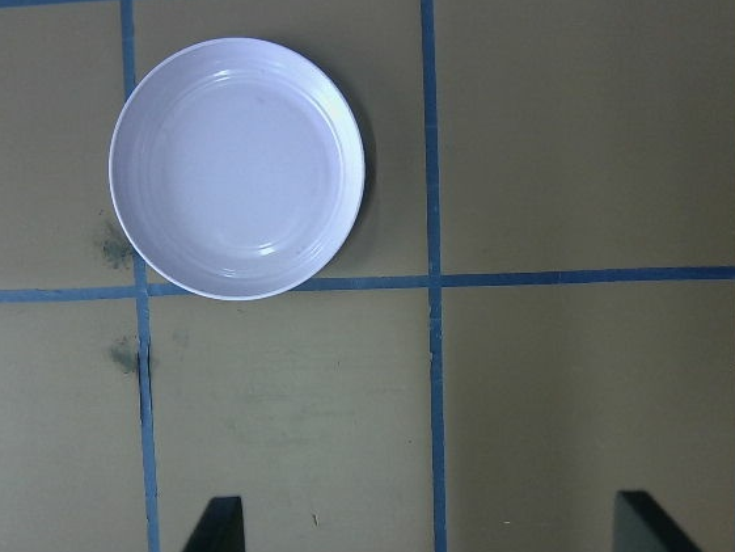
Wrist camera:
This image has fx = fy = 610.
Tell me if the point at (267, 540) is nearer to the camera than 220 millimetres. (Y/N)
=> N.
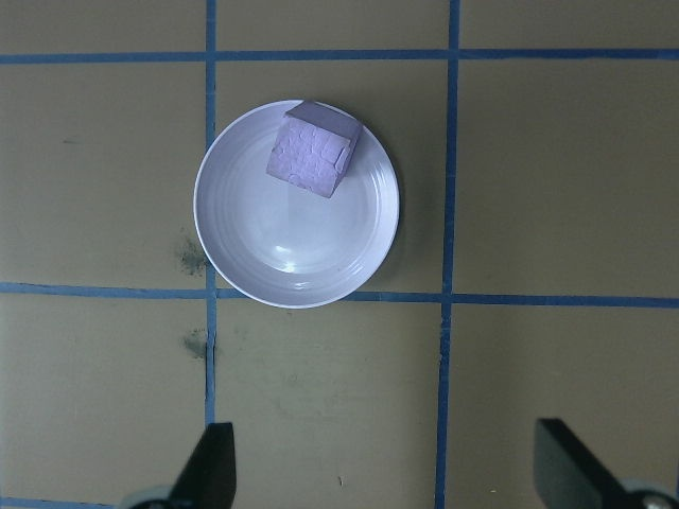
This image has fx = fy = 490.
Tell me if the point at (591, 389) is nearer to the camera than 700 millimetres. (Y/N)
=> Y.
